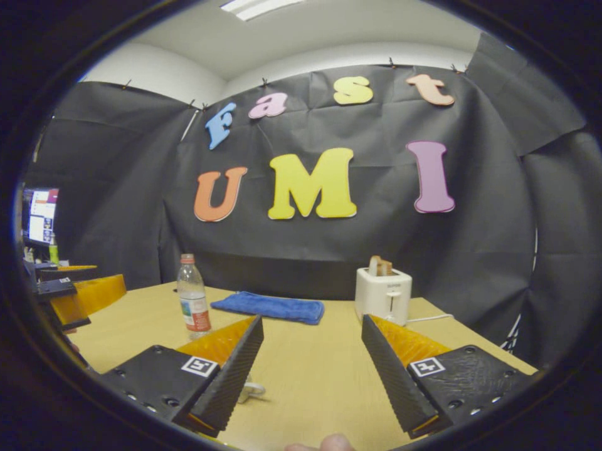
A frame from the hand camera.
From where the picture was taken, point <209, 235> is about 89.9 cm away.
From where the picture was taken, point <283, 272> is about 75.4 cm away.
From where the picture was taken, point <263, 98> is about 95.6 cm away.
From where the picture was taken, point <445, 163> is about 53.1 cm away.
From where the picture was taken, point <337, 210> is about 70.9 cm away.
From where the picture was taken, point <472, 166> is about 49.1 cm away.
